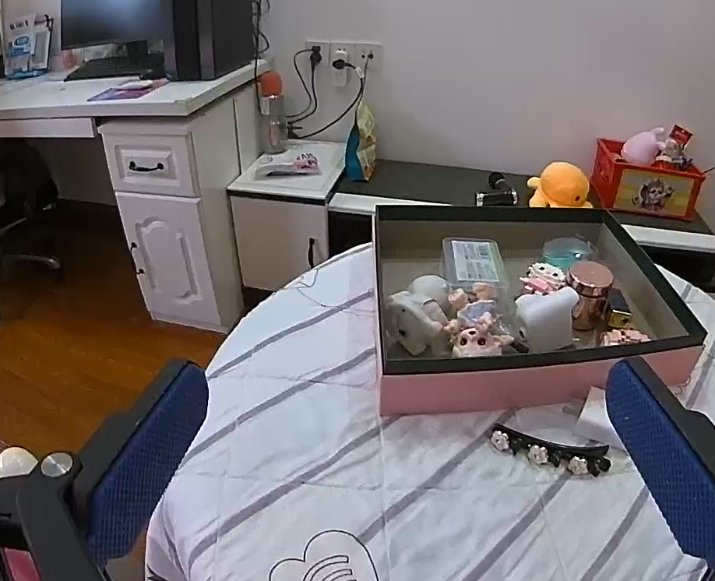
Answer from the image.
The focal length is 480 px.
<question>What is the depth value of the spot at 295,17?</question>
<answer>134.9 cm</answer>
<question>What depth would a depth sensor at the camera report for the spot at 119,151?</question>
<answer>113.9 cm</answer>
<question>Assess if the spot at 427,255 is at a larger distance from the camera than the spot at 706,262.</question>
<answer>no</answer>
<question>Could you estimate how far the spot at 670,11 is from the camera?</question>
<answer>106.2 cm</answer>
<question>camera to the spot at 186,0 distance pls</question>
<answer>105.8 cm</answer>
<question>Find the depth of the spot at 515,198.</question>
<answer>127.7 cm</answer>
<question>What is the Euclidean distance between the spot at 706,262 and the spot at 119,151?</question>
<answer>169.8 cm</answer>
